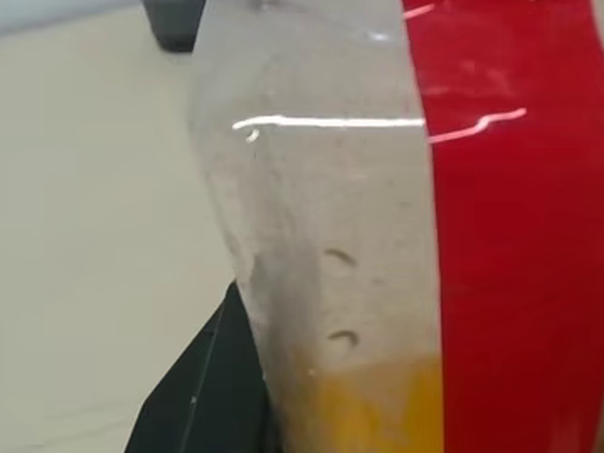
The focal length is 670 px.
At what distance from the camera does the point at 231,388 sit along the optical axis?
67mm

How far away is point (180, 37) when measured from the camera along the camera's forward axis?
0.385 metres

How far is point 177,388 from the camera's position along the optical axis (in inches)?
2.72

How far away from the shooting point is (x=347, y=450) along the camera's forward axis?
0.202ft
